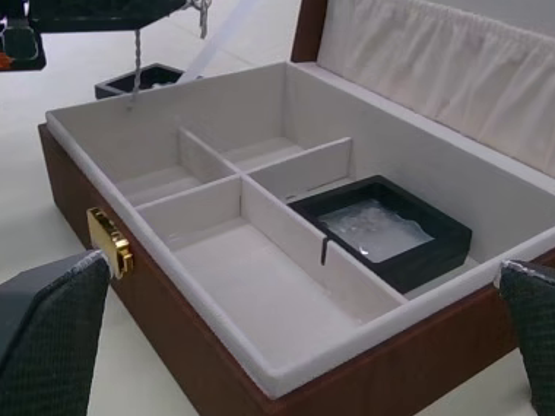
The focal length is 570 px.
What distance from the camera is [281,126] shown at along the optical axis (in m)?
0.39

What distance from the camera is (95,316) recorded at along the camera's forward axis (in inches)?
3.67

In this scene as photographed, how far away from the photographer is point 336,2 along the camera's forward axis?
376mm

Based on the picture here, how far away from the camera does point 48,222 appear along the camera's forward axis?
1.050 ft

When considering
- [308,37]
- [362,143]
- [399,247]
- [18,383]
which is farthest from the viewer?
[308,37]

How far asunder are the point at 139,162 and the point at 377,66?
156mm

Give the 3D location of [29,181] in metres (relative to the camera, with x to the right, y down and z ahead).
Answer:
(-0.158, -0.017, 0.357)

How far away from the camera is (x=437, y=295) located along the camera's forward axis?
191 millimetres

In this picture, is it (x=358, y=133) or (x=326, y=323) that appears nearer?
(x=326, y=323)

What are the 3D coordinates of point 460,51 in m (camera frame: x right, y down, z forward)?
(0.096, -0.082, 0.304)

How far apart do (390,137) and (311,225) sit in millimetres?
82

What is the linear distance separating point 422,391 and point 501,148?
140mm

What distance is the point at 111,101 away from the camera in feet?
1.07

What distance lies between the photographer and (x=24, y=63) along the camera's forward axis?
26.4 centimetres

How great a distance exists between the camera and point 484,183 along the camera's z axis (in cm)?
27.5

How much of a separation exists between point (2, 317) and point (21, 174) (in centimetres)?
32.5

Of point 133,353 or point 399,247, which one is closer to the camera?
point 133,353
